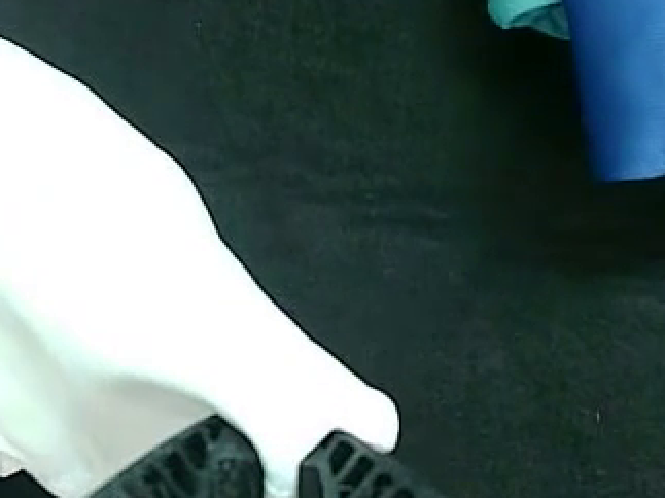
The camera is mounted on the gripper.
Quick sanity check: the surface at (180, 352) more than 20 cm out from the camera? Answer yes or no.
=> No.
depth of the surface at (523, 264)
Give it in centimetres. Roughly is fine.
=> About 25 cm from the camera.
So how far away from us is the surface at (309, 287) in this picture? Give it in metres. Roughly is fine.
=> Looks like 0.24 m.
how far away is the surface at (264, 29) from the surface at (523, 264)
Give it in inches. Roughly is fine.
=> I'd say 4 in.
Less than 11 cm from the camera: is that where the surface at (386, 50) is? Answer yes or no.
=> No.
